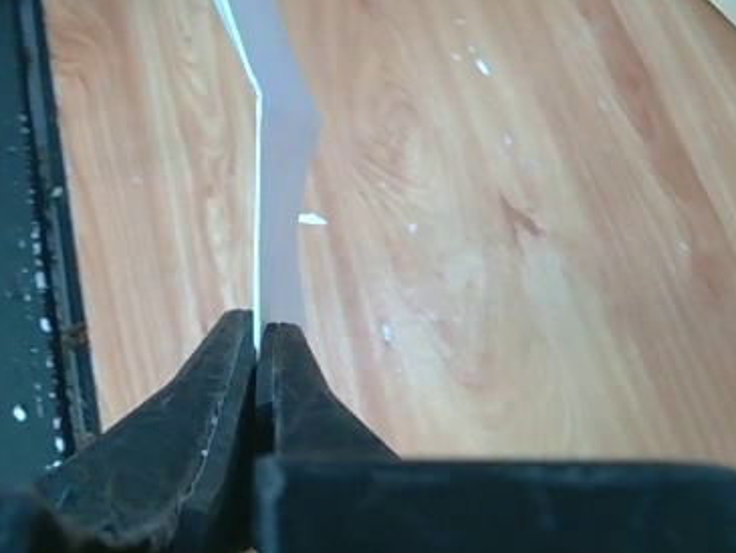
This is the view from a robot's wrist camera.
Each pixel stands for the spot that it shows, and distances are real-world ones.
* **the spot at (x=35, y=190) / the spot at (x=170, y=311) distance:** 10.9cm
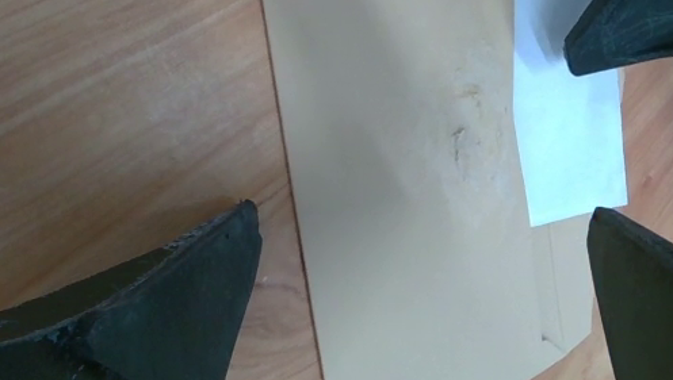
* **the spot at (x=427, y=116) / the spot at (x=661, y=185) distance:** 16.9cm
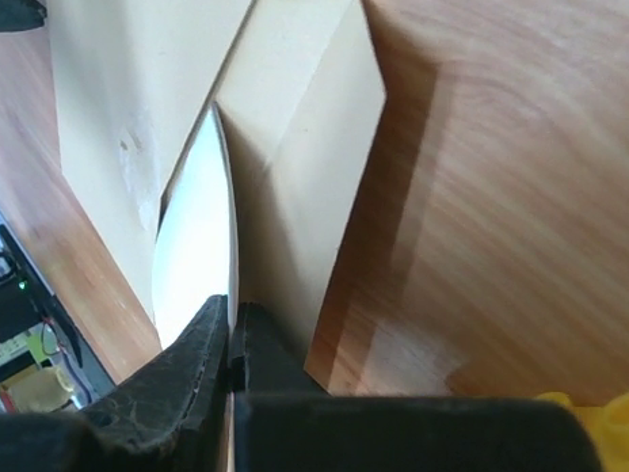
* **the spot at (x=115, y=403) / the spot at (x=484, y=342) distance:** 6.3cm
